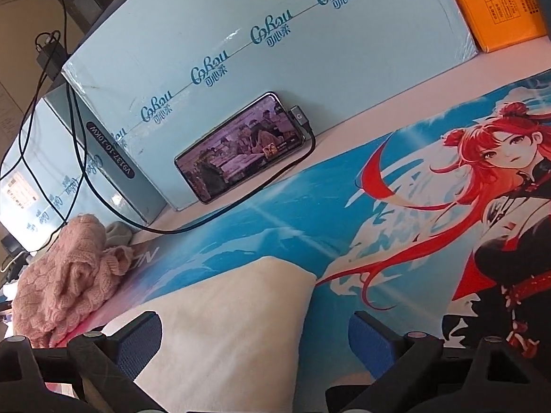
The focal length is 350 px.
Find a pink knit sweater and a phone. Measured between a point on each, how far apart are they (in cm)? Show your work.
Pink knit sweater: pixel (77, 275), depth ~ 37.1 cm
Phone: pixel (260, 134), depth ~ 40.5 cm
Difference across the image ~ 26.8 cm
Depth difference = 40.5 - 37.1 = 3.4 cm
Distance = sqrt(difference across the image**2 + depth difference**2) = sqrt(26.8**2 + 3.4**2) = 27.0 cm
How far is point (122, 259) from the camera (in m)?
0.418
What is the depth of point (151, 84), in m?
0.397
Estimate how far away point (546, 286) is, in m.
0.111
